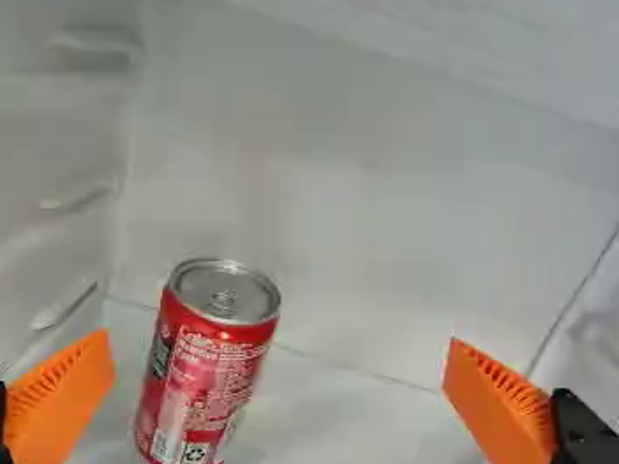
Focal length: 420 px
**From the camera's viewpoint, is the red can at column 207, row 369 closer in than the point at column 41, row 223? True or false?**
True

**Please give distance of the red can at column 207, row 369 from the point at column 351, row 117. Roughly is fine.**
It comes to 8 inches.

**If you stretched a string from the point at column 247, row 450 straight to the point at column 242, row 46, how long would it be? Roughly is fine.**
About 14 inches, straight-line.

